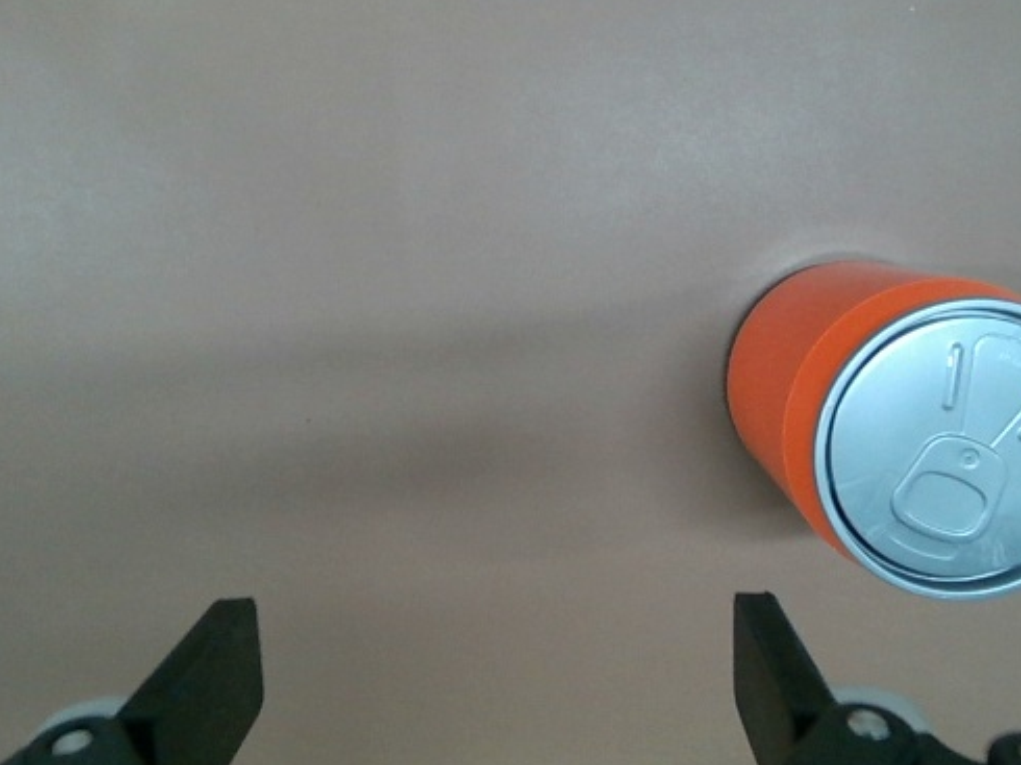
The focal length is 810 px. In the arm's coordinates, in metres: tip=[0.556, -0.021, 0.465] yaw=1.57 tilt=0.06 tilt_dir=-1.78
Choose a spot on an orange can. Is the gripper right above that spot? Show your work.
Orange can: at (919, 422)
Going straight down, the gripper lands at: (564, 327)
Gap right in the image ≈ 0.195 m
Gap up in the image ≈ -0.028 m
Image right, in the arm's axes = (cos(yaw), sin(yaw)) = (cos(1.57), sin(1.57)) = (0.001, 1.000)
Image up, in the arm's axes = (-sin(yaw), cos(yaw)) = (-1.000, 0.001)
Move = gap right × image right + gap up × image up = 0.195 × (0.001, 1.000) + (-0.028) × (-1.000, 0.001) = (0.028, 0.195) m
Target = tip + move = (0.556, -0.021) + (0.028, 0.195) = (0.584, 0.174) m
Distance to move = √(0.028² + 0.195²) = 0.197 m
Lined up (within 0.02 m)? 0.197 ≥ 0.02, so no
